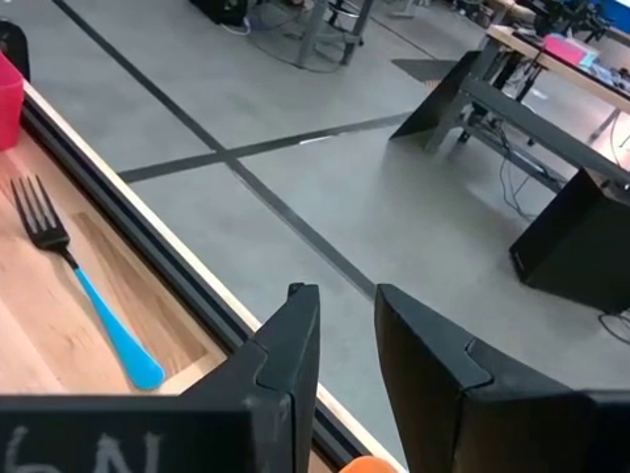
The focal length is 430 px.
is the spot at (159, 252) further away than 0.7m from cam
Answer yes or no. no
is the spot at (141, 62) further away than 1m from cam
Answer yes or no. yes
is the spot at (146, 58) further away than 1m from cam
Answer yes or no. yes
